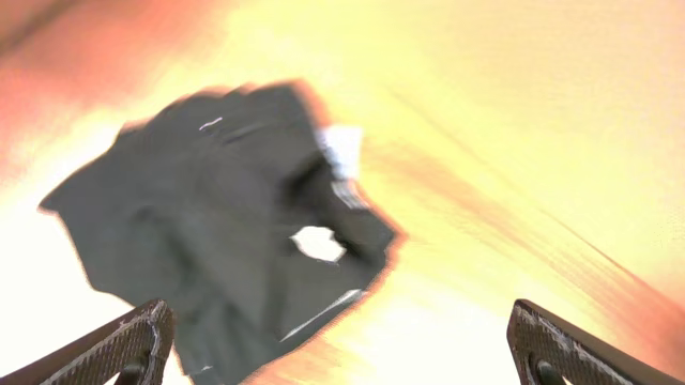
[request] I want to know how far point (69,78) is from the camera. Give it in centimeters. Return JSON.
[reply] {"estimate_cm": 41.2}
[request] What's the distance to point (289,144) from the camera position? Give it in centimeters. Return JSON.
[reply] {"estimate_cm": 27.5}
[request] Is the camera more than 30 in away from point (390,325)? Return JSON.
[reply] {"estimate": false}
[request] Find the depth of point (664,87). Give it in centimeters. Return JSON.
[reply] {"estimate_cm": 38.2}
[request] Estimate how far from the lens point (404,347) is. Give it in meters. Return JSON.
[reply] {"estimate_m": 0.476}
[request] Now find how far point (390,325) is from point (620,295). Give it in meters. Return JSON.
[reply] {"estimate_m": 0.504}
